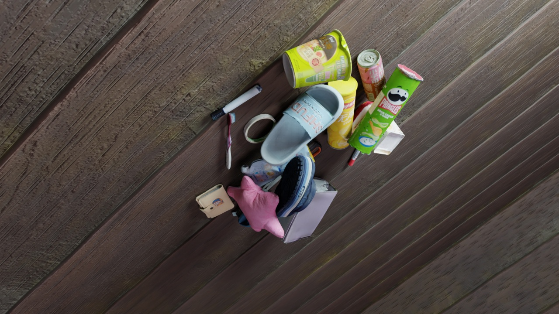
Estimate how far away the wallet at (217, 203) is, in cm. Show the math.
Edges: (200, 210), (227, 194)
Actual size parallel to the image plane ≈ 8.9 cm
Apparent size = √((227 − 200)² + (210 − 194)²) = 31 px
Focal length ≈ 400 px
Distance = focal length × actual size ÷ apparent size = 400 × 8.9 ÷ 31 = 114.8 cm
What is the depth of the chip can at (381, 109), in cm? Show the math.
Edges: (411, 69), (357, 150)
Actual size parallel to the image plane ≈ 24.5 cm
Apparent size = √((411 − 357)² + (150 − 69)²) = 97 px
Distance = focal length × actual size ÷ apparent size = 400 × 24.5 ÷ 97 = 101.0 cm
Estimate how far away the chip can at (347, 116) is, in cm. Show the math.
Edges: (342, 80), (341, 149)
Actual size parallel to the image plane ≈ 18.0 cm
Apparent size = √((342 − 341)² + (149 − 80)²) = 69 px
Distance = focal length × actual size ÷ apparent size = 400 × 18.0 ÷ 69 = 104.3 cm
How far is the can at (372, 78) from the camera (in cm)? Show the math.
Edges: (362, 51), (374, 100)
Actual size parallel to the image plane ≈ 12.7 cm
Apparent size = √((374 − 362)² + (100 − 51)²) = 50 px
Distance = focal length × actual size ÷ apparent size = 400 × 12.7 ÷ 50 = 101.6 cm
